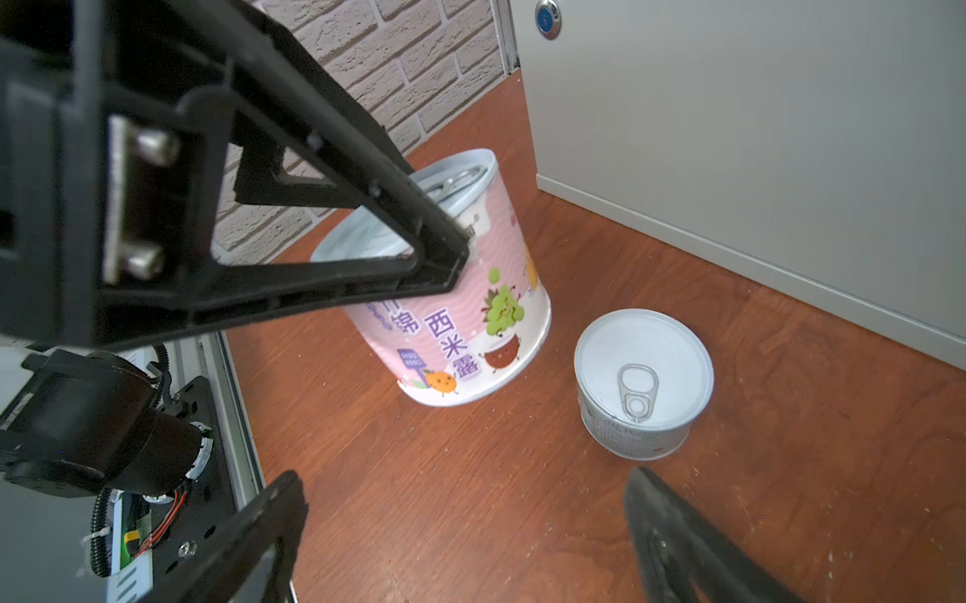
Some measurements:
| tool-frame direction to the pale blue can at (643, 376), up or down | down |
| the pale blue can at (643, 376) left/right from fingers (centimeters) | right 11.0 |
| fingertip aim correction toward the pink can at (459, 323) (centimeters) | right 0.0, up 3.1 |
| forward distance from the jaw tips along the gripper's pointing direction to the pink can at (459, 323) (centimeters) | 3.2 |
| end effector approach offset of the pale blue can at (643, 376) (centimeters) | 9.7 |
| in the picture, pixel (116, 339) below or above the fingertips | above |
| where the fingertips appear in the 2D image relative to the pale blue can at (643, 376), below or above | below |
